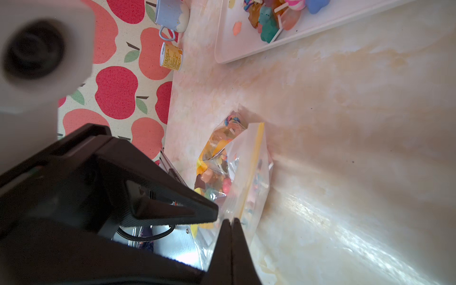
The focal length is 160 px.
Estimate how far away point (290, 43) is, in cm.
18.7
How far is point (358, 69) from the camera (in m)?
0.13
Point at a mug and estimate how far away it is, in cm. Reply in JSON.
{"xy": [173, 11], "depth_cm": 50.2}
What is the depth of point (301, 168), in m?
0.16
